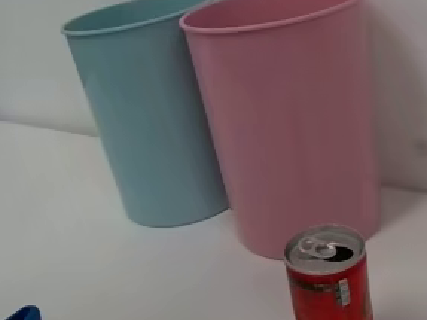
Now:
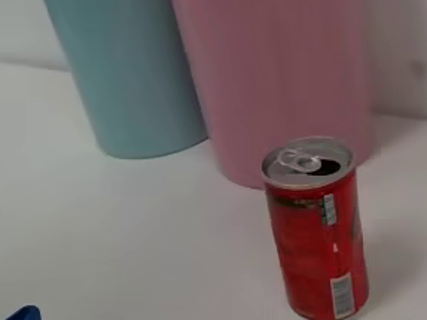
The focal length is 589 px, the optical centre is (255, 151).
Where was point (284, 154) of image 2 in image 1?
[304, 241]
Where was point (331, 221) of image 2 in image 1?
[345, 302]
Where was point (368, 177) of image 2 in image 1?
[376, 251]
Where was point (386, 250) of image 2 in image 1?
out of view
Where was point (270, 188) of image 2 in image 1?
[291, 272]
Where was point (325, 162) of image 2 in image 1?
[339, 249]
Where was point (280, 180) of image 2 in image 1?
[300, 266]
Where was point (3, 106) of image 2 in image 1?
[34, 170]
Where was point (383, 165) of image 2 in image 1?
[390, 239]
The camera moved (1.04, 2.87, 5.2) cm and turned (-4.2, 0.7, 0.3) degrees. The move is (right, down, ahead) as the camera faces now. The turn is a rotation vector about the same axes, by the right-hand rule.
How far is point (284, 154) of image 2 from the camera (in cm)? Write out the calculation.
Same point in image 1: (304, 241)
Lens distortion: small
Without the rotation = (304, 241) rotated by (4.2, -0.7, -0.3) degrees = (297, 197)
Parallax in y = 197 − 154 = 43 px
Pixels from centre = 197 − 151 = 46 px
Depth = (focal length × move down − pixels from centre × move ahead) / parallax = (589 × 2.87 − 46 × 5.2) / 43 = (1690.43 − 239.2) / 43 = 1451.23 / 43 = 33.7 cm
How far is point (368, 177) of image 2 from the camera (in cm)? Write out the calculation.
Same point in image 1: (376, 251)
Lens distortion: small
Without the rotation = (376, 251) rotated by (4.2, -0.7, -0.3) degrees = (368, 206)
Parallax in y = 206 − 177 = 29 px
Pixels from centre = 206 − 151 = 55 px
Depth = (focal length × move down − pixels from centre × move ahead) / parallax = (589 × 2.87 − 55 × 5.2) / 29 = (1690.43 − 286) / 29 = 1404.43 / 29 = 48.4 cm
